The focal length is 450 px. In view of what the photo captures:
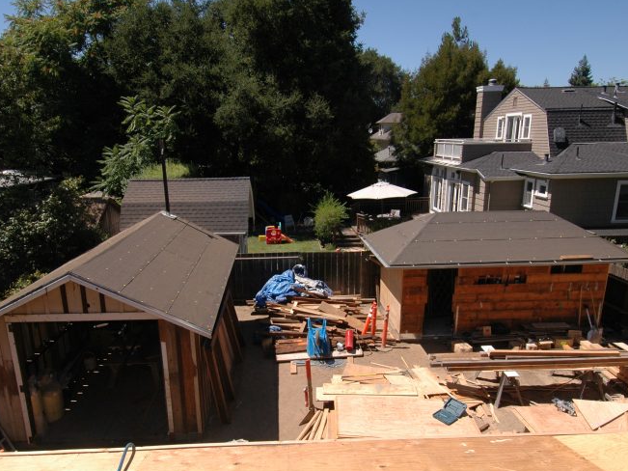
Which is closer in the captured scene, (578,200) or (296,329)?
(296,329)

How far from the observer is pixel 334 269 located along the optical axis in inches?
642

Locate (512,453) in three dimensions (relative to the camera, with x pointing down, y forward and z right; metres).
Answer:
(0.81, 1.69, 0.74)

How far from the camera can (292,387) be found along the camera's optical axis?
10.5 meters

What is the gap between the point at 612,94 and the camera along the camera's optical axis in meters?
25.0

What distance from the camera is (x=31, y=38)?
27.8 metres

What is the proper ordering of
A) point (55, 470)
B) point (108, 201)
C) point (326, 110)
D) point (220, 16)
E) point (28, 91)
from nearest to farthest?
point (55, 470) < point (28, 91) < point (108, 201) < point (326, 110) < point (220, 16)

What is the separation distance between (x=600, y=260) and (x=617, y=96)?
16429 mm

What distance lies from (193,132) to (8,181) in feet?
46.2

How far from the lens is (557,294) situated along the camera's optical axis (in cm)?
1282

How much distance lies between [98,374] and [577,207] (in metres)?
19.5

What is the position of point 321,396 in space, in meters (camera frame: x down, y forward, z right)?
(3.39, 9.40, 0.15)

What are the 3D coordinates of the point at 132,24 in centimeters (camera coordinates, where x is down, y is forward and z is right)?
(-1371, 2861, -1182)

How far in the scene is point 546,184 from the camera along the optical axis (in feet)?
65.9

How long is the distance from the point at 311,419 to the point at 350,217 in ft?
69.2

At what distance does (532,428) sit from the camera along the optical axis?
8.63m

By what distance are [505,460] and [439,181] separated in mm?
29607

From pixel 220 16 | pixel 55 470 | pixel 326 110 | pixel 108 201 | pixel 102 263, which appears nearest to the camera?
pixel 55 470

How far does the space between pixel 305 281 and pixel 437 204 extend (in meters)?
17.3

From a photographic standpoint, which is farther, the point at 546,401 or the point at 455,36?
the point at 455,36

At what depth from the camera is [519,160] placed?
23228 millimetres

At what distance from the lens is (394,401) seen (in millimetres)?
9164
